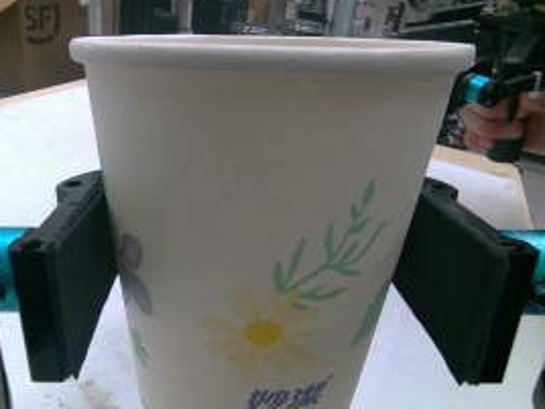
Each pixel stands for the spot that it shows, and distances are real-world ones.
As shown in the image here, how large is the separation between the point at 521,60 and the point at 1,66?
8.881 feet

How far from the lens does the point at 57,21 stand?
2.282m

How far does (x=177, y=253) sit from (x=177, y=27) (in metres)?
2.919

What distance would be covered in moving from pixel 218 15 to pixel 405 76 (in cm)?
435.0

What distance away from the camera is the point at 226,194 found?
67mm

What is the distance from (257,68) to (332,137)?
0.015m

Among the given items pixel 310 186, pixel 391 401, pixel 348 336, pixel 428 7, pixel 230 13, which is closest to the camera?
pixel 310 186

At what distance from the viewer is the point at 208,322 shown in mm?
79

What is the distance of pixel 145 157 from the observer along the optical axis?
0.069m

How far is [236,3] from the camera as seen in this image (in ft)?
14.164

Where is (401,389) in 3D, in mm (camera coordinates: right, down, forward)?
(57, 84, 210)

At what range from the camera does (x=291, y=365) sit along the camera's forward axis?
0.273 feet

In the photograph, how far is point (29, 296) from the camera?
67mm

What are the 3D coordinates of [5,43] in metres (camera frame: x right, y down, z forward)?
(-1.452, -0.877, 2.205)

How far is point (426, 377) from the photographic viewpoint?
0.219 metres

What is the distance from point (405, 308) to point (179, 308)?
206mm

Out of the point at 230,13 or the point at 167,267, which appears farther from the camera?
the point at 230,13

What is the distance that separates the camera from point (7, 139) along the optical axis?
36.8 centimetres

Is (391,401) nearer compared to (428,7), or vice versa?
(391,401)

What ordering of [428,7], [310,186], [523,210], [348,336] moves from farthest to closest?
[428,7]
[523,210]
[348,336]
[310,186]

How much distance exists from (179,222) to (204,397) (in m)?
0.039

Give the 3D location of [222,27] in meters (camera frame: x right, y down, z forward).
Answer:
(-0.475, -1.665, 4.095)

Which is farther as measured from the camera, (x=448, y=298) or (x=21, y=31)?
(x=21, y=31)
